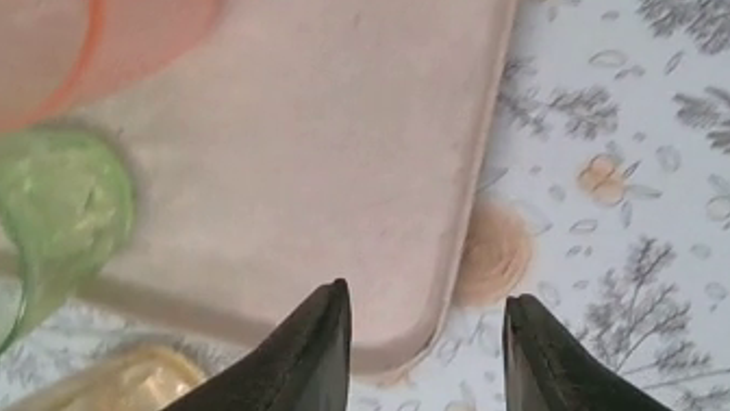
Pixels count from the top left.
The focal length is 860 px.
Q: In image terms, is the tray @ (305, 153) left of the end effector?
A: Yes
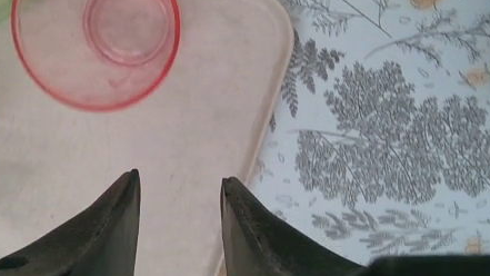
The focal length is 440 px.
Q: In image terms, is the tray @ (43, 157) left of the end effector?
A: Yes
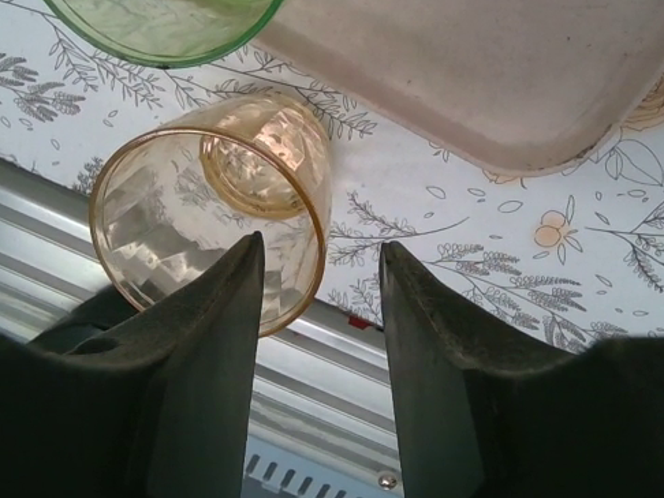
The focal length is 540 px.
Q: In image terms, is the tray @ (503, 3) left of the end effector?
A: No
